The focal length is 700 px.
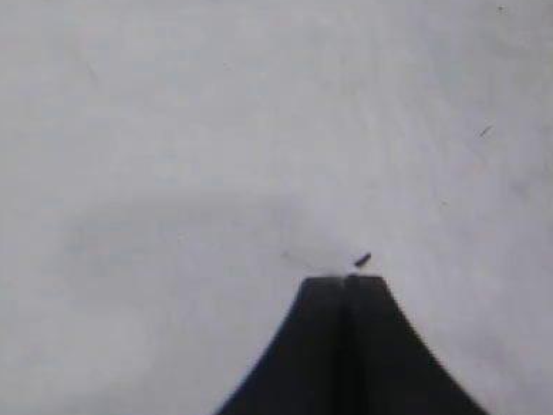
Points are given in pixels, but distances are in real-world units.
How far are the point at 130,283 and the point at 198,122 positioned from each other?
61 mm

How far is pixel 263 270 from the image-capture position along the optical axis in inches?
8.92

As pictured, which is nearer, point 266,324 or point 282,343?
point 282,343

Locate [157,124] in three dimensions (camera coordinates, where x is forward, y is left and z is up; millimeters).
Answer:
(245, 41, 29)

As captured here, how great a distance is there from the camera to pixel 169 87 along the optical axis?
0.827 feet

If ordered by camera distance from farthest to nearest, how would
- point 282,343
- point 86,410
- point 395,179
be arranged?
point 395,179, point 86,410, point 282,343

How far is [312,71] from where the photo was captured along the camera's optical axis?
263 mm

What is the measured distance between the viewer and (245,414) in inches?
3.16

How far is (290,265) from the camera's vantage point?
0.228 meters

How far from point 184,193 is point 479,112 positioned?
118mm

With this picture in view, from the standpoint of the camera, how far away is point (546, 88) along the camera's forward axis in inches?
10.84

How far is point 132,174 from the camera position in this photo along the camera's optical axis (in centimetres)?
23.5

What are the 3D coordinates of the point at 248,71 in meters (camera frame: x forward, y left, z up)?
(0.259, 0.011, 0.051)

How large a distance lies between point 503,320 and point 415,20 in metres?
0.127

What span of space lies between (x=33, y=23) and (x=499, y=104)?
17.7 cm

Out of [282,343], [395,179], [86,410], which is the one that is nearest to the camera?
[282,343]

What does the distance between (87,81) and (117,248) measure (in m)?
0.063

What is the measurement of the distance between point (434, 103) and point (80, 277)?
0.141 metres

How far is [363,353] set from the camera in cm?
9.2

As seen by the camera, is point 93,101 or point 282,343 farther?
point 93,101

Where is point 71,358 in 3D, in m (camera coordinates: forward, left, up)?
(0.209, 0.056, -0.042)

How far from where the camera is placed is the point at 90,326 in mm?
213

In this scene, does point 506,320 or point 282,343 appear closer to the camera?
point 282,343
